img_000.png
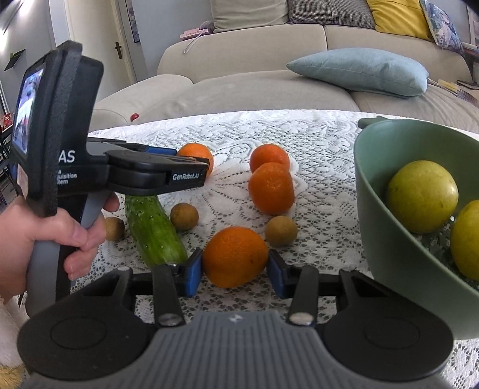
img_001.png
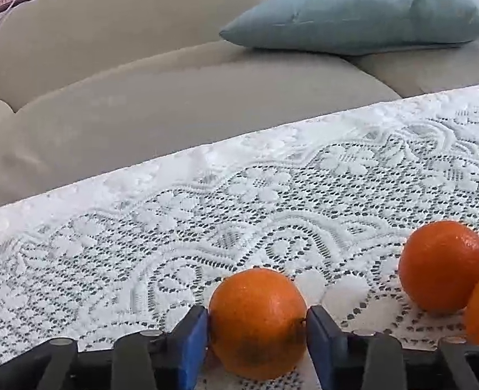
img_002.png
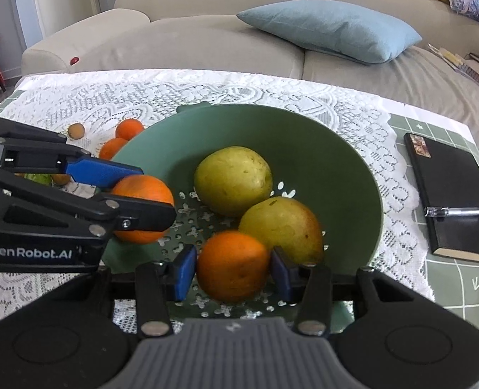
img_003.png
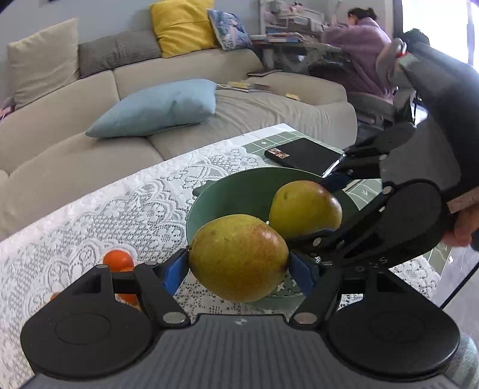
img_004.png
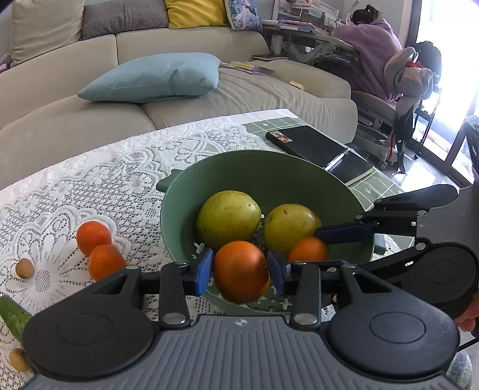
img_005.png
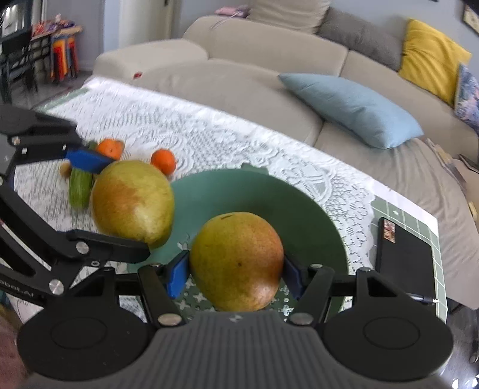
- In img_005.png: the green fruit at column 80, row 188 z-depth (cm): 26
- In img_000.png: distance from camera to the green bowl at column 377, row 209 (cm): 9
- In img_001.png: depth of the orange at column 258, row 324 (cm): 14
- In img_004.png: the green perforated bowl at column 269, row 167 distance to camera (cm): 27
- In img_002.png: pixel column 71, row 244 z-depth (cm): 8
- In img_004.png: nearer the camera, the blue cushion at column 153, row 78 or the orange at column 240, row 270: orange
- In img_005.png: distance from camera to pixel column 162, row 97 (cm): 57
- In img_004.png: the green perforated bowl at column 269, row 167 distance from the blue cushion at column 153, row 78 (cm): 51
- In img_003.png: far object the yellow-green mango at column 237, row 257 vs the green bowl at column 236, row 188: green bowl
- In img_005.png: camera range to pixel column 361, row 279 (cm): 8
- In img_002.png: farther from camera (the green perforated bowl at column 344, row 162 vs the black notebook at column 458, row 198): black notebook
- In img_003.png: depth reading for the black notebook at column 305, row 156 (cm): 48
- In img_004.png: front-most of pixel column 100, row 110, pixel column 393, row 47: pixel column 100, row 110
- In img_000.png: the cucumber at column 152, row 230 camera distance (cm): 16
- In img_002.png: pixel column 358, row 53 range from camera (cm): 50
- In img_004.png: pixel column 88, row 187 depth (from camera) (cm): 31
